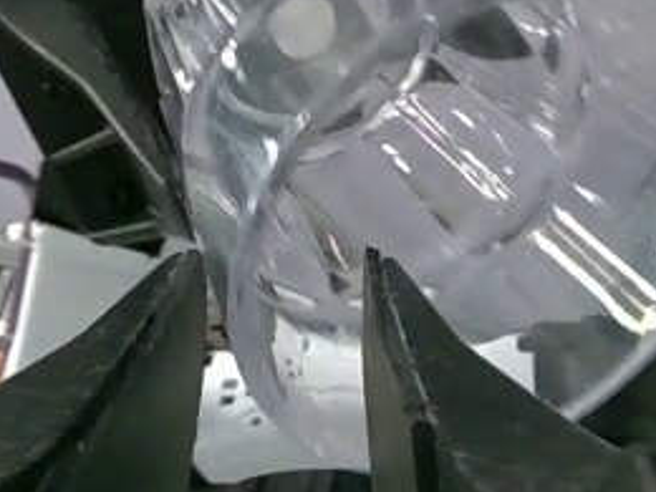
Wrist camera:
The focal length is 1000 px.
Point (x=213, y=162) sits 14.0 cm from the camera.
Of the two, point (x=296, y=44) and point (x=6, y=256), the one nearest the camera is point (x=296, y=44).
The vector from point (x=296, y=44) to point (x=213, y=162) has a length of 2.1 cm.
Between point (x=543, y=362) and point (x=278, y=167), the nearer to the camera turns out to be point (x=278, y=167).
Measured from the camera, point (x=513, y=316) is 15.2 cm away.
Along the camera's viewing axis, point (x=331, y=316) is 14.7 cm out.
The distance of point (x=6, y=256) from point (x=331, y=316) is about 76.6 cm.
